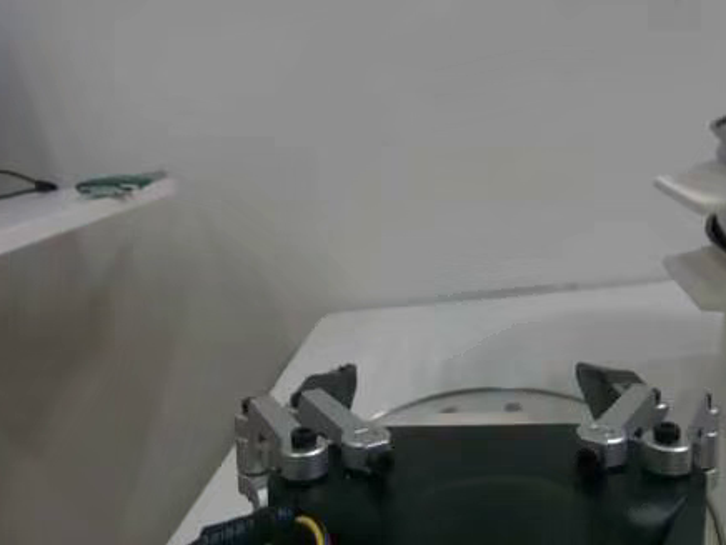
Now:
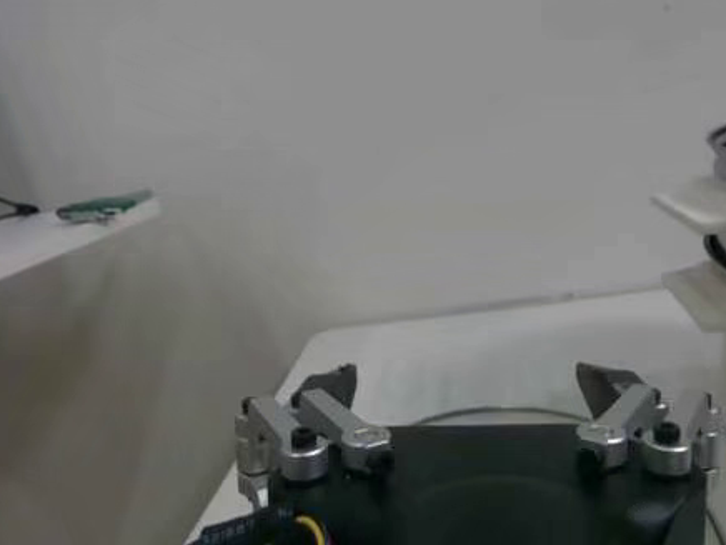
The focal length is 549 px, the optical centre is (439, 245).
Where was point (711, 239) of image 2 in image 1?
[713, 223]
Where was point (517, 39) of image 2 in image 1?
[528, 29]
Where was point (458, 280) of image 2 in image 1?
[465, 267]
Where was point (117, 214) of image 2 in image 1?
[134, 190]
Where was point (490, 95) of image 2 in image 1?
[500, 84]
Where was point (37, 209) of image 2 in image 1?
[56, 186]
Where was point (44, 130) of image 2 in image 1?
[63, 110]
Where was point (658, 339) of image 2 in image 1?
[660, 328]
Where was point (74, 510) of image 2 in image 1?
[83, 483]
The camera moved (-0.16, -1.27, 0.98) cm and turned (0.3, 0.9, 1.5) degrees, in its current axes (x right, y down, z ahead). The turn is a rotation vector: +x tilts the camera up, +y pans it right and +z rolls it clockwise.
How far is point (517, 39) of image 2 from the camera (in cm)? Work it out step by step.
In image 1: (528, 29)
Lens distortion: small
Corrected for the turn = (528, 29) rotated by (-0.3, -0.9, -1.5) degrees = (513, 31)
Shift in y = 31 - 39 = -8 px, too small to triangulate
Depth by eye ≈ 60.0 cm
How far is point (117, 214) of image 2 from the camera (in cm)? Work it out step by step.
In image 1: (134, 190)
Lens distortion: small
Corrected for the turn = (134, 190) rotated by (-0.3, -0.9, -1.5) degrees = (121, 201)
Shift in y = 201 - 214 = -13 px
Pixels from centre = 201 - 245 = -44 px
Depth = (focal length × move down - pixels from centre × move ahead) / shift = (549 × (-1.27) - (-44) × 0.98) / (-13) = (-697.23 - (-43.12)) / (-13) = -654.11 / (-13) = 50.3 cm
